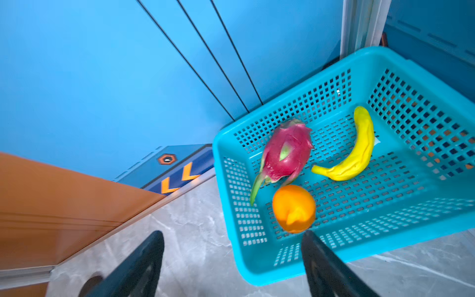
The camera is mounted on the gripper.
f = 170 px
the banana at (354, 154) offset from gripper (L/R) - 0.22m to the right
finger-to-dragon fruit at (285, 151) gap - 0.23m
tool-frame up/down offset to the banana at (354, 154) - 0.06m down
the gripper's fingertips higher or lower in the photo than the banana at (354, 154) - lower
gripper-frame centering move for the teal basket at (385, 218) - 0.23m to the right; 0.11m down
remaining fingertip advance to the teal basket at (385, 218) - 0.11m
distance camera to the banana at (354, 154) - 0.30m
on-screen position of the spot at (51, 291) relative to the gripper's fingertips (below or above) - below
